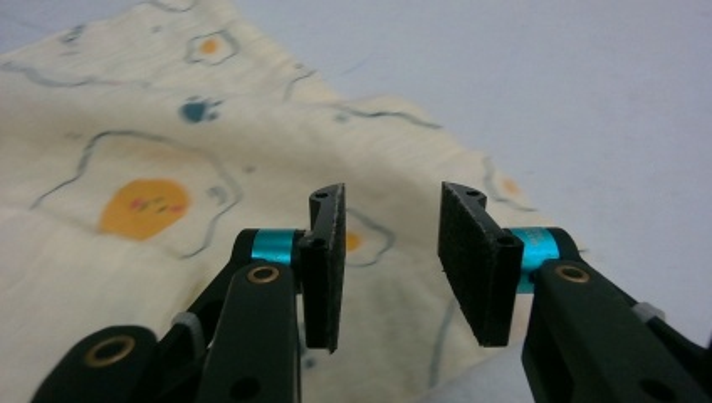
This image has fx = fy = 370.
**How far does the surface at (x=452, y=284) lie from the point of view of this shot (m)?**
0.098 metres

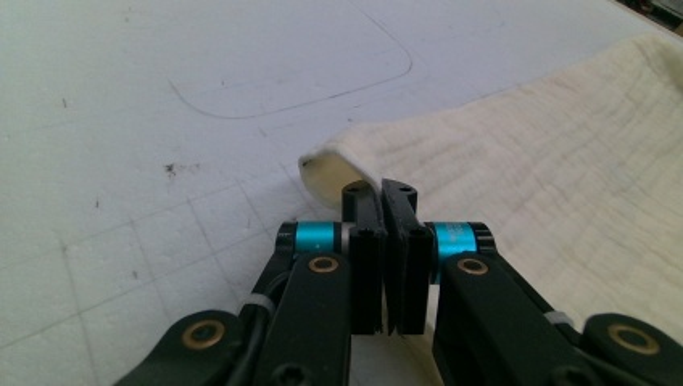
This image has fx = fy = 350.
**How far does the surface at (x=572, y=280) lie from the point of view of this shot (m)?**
0.141 metres

